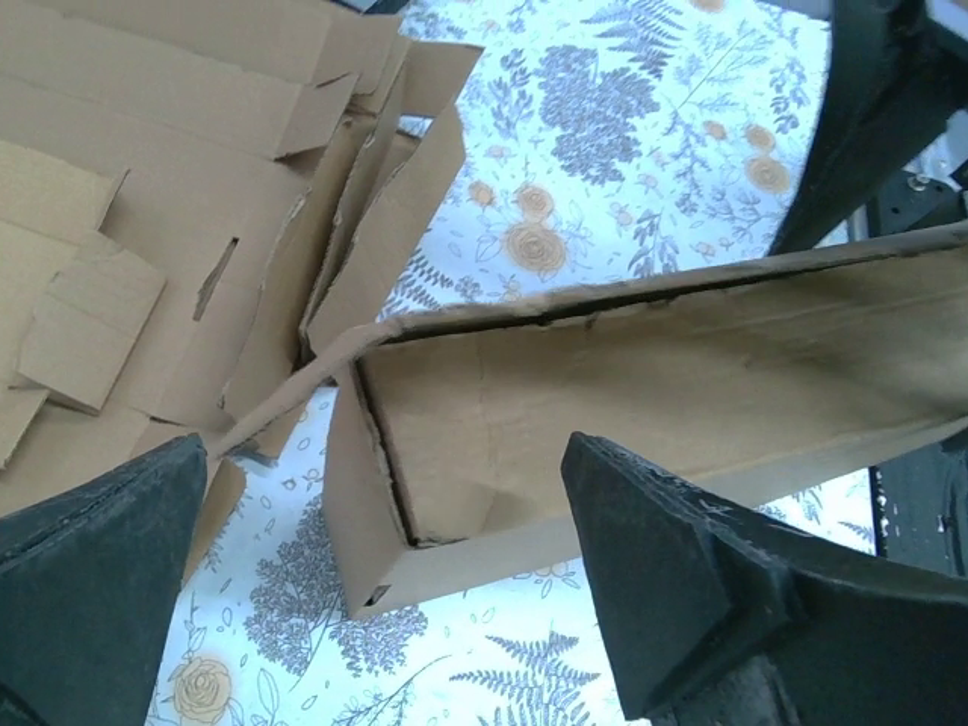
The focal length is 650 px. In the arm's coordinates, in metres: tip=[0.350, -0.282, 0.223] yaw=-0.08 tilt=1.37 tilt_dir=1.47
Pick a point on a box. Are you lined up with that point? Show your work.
Box: at (770, 371)
Going straight down, the gripper lands at: (369, 506)
Error right in the image ~ 0.125 m
Error up in the image ~ 0.043 m
Image right, in the arm's axes = (cos(yaw), sin(yaw)) = (cos(-0.08), sin(-0.08)) = (0.997, -0.080)
Image up, in the arm's axes = (-sin(yaw), cos(yaw)) = (0.080, 0.997)
Move = error right * image right + error up * image up = 0.125 * (0.997, -0.080) + 0.043 * (0.080, 0.997) = (0.128, 0.033) m
New position = tip + move = (0.350, -0.282) + (0.128, 0.033) = (0.478, -0.249) m
Length of the move = sqrt(0.128**2 + 0.033**2) = 0.132 m
Lined up (within 0.02 m)? 0.132 >= 0.02, so no
